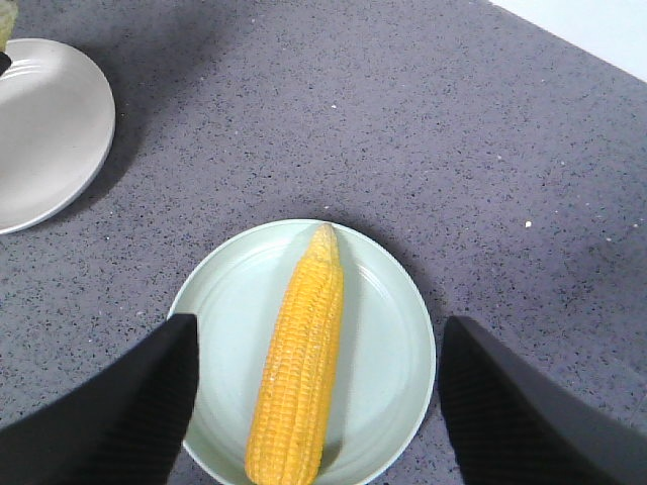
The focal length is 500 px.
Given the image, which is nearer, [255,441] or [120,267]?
[255,441]

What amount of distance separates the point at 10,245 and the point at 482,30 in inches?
17.03

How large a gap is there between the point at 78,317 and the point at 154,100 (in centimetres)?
19.3

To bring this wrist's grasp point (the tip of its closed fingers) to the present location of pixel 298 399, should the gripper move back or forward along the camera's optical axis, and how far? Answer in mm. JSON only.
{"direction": "forward", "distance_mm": 181}

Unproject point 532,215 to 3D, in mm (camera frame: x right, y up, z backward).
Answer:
(156, 7, -378)

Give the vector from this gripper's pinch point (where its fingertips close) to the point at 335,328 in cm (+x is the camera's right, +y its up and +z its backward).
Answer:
(0.7, -3.8, -20.6)

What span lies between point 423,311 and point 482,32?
26.0cm

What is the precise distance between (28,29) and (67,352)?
0.32 m

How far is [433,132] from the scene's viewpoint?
41.0cm

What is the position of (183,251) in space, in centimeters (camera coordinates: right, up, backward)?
(-10.9, -2.0, -38.9)

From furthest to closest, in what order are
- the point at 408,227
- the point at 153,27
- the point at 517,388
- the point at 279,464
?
the point at 153,27, the point at 408,227, the point at 279,464, the point at 517,388

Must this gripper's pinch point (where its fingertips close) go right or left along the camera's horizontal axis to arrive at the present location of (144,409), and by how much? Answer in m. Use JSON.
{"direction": "left", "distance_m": 0.030}

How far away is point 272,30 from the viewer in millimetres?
460

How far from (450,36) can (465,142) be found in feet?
0.35

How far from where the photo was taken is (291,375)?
305 millimetres

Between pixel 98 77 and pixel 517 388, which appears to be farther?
pixel 98 77

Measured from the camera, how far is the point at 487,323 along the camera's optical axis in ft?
1.16

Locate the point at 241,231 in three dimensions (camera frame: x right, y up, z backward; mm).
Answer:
(-65, -6, -391)

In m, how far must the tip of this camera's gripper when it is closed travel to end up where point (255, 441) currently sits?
0.21

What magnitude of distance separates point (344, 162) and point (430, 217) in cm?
8.2

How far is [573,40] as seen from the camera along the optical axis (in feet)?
1.45

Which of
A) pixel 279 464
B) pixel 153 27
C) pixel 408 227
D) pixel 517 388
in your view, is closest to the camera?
pixel 517 388

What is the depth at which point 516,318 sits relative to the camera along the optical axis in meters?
0.35

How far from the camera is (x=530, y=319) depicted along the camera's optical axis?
351 mm

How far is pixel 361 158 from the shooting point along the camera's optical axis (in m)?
0.41

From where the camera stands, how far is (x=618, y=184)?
1.256ft
